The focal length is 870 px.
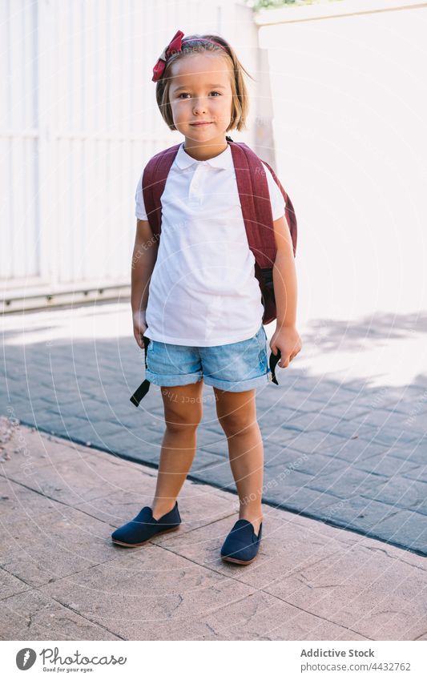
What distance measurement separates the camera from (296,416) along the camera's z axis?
14.2 feet

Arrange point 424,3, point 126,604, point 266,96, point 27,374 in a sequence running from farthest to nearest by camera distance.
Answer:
point 266,96 → point 424,3 → point 27,374 → point 126,604

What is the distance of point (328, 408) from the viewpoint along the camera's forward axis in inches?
175

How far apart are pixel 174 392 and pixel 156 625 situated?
0.74 metres

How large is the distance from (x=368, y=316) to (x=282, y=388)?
97.1 inches

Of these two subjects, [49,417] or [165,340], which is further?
[49,417]

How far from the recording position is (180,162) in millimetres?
2680

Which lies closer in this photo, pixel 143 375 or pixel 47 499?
pixel 47 499

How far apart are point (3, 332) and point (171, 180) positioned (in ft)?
13.1

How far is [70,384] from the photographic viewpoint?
496cm

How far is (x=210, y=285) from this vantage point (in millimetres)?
2631

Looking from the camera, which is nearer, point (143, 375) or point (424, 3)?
point (143, 375)

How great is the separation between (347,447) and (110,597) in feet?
5.38

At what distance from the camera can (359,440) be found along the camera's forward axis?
12.9 ft

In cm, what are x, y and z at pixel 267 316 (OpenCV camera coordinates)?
(18, -8, 282)

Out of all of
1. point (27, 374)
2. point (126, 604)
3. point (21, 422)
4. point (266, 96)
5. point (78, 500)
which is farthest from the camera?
point (266, 96)

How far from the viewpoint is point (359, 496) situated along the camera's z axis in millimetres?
3270

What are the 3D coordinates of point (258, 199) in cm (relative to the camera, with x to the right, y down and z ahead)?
(13, -42, 261)

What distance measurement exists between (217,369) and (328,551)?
70cm

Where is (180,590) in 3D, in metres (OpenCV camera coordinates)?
(-0.10, 0.73, 2.53)

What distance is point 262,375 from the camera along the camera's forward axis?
2721 mm

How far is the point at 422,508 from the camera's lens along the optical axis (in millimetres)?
3150

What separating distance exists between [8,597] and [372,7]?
24.0 ft
